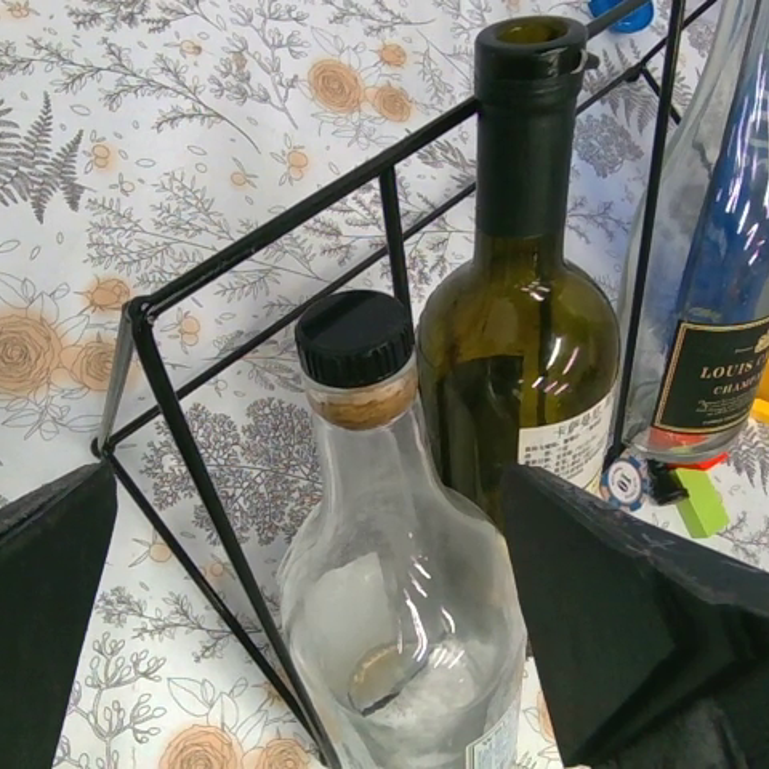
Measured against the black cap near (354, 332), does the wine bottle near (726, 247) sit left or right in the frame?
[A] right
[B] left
A
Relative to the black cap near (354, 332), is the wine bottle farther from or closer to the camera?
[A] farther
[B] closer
A
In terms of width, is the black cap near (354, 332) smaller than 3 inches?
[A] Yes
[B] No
A
